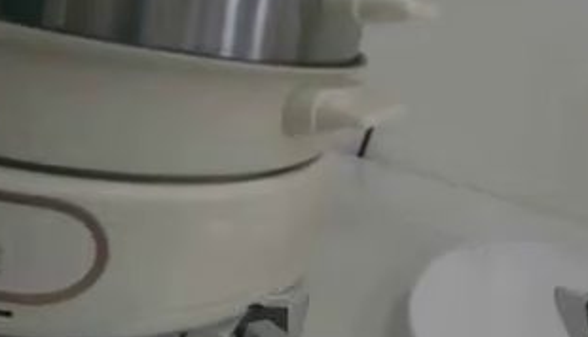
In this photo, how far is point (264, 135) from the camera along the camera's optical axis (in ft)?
1.02

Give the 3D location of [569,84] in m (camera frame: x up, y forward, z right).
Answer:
(0.091, 0.632, 0.296)

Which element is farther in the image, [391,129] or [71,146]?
[391,129]

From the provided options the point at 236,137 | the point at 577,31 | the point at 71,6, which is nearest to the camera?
the point at 71,6

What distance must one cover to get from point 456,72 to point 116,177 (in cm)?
47.4

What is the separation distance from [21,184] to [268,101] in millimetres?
108

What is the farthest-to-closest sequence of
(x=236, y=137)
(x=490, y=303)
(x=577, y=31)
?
1. (x=577, y=31)
2. (x=490, y=303)
3. (x=236, y=137)

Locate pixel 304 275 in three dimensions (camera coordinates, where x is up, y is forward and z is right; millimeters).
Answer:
(-71, 424, 9)

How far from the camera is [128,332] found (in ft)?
1.02

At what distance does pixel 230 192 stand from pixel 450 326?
0.494 feet

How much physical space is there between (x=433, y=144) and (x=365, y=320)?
35.8 cm

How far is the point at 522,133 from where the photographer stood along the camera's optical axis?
65.9cm

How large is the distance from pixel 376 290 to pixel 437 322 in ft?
0.25

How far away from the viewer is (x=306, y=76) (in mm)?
310

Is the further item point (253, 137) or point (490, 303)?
point (490, 303)

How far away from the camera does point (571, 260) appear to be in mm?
465

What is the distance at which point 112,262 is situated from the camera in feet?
0.96

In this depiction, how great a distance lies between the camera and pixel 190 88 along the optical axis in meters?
0.28

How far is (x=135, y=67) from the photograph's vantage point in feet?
0.88

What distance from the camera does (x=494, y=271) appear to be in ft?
1.39

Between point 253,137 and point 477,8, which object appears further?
point 477,8

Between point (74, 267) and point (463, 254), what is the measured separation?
0.808ft

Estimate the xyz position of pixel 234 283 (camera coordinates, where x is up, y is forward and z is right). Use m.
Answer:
(-0.059, 0.334, -0.029)
